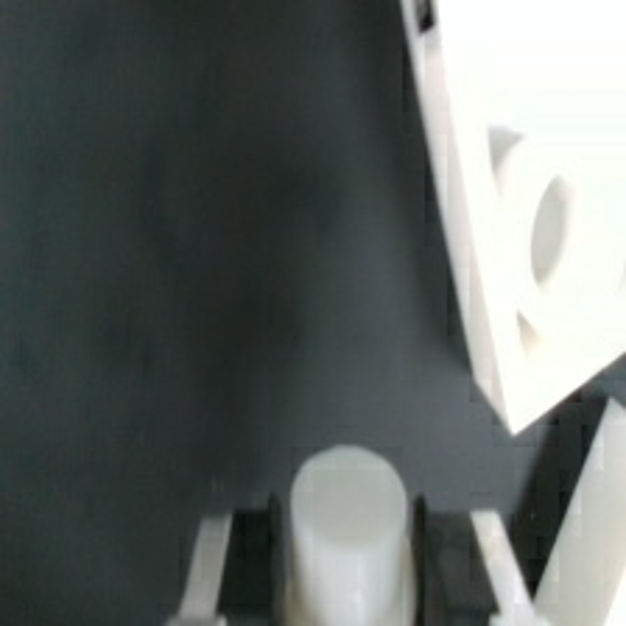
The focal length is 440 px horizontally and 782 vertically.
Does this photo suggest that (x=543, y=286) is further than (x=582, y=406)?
No

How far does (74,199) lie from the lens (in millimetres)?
146

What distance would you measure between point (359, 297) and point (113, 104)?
89 millimetres

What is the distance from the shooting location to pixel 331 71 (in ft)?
0.48

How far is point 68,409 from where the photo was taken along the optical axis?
0.508 ft

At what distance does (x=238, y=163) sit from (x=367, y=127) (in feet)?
0.14

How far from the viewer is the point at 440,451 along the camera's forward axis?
0.17 meters

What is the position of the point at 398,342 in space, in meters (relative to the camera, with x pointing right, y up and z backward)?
(0.029, -0.007, -0.160)

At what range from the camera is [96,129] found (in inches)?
5.64

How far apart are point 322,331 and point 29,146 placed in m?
0.10

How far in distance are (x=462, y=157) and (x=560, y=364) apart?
0.05 metres

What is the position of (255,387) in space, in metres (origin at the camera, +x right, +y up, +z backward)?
(-0.022, -0.016, -0.158)

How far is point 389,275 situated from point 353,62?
4.3 centimetres

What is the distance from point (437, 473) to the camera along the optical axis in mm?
168

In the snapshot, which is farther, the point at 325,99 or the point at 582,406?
the point at 582,406

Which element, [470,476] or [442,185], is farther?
[470,476]

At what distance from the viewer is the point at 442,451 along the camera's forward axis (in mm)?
167

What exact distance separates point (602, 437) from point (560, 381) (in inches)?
1.95

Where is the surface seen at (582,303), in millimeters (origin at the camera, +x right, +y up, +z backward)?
(79, 1, -131)

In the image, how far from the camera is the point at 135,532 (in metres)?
0.16

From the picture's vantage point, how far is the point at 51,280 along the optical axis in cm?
14.9
